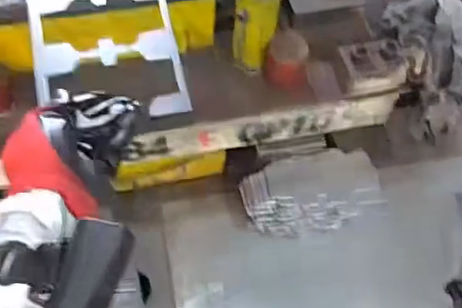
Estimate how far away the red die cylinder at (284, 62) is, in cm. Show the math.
Endpoints: (286, 27), (286, 89)
Physical span ~ 6.2 cm
Apparent span = 89 - 27 = 62 px
Focal length ~ 570 px
Depth = focal length * physical span / apparent span = 570 * 6.2 / 62 = 57.0 cm
